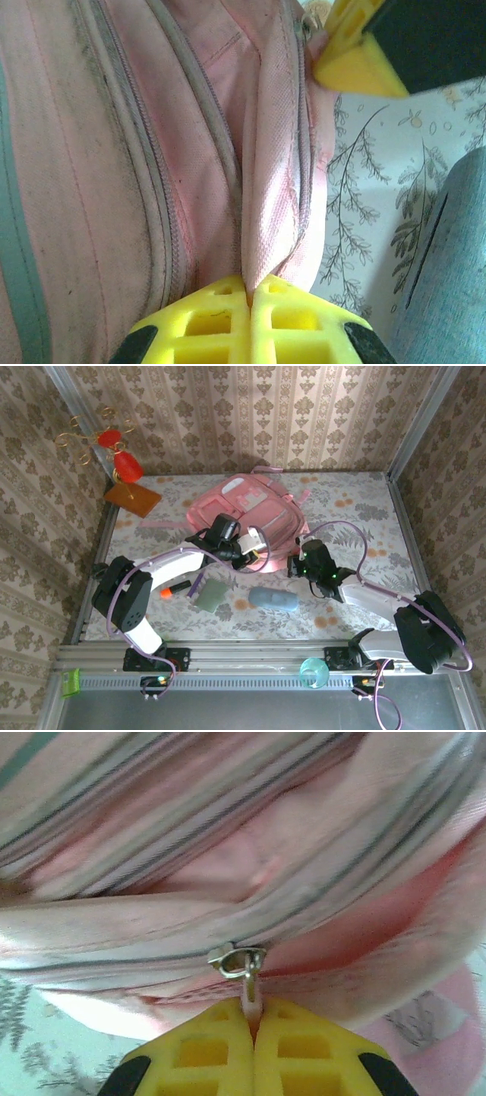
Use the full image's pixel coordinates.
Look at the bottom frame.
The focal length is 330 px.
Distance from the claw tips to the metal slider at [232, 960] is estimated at 1.8 centimeters.
